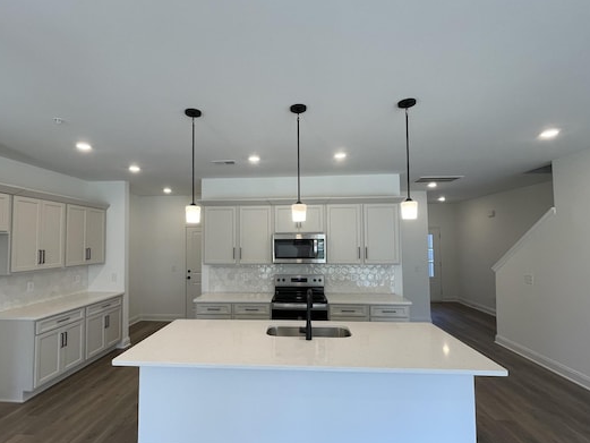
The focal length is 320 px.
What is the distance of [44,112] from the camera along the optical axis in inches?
92.8

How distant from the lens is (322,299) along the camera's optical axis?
4155 mm

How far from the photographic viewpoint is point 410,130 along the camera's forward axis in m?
2.95

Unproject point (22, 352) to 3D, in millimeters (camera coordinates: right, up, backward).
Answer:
(-2832, -1363, -3090)

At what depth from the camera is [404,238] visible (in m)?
6.46

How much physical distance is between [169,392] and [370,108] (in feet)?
8.52

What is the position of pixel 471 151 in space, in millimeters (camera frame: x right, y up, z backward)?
(1934, 767, -3627)

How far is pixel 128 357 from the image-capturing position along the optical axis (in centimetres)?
198

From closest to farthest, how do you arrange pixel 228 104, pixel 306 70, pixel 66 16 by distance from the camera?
pixel 66 16 < pixel 306 70 < pixel 228 104

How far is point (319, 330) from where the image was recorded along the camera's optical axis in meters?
2.85

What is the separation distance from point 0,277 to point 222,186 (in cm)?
286

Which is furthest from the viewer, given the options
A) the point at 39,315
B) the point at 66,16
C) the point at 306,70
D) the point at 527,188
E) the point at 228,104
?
the point at 527,188

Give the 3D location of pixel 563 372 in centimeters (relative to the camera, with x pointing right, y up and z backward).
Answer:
(318, -180, -389)

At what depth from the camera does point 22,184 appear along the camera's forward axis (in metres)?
3.67

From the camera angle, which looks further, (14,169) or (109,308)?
(109,308)

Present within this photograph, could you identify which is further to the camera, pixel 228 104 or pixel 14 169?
pixel 14 169

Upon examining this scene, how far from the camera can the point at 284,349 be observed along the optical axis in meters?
2.22

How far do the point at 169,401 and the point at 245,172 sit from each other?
2.98 meters

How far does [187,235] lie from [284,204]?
9.40ft

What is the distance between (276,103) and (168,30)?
94cm

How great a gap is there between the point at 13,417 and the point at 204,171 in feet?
10.7

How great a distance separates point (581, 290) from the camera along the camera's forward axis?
371cm

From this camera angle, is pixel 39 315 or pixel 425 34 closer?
pixel 425 34
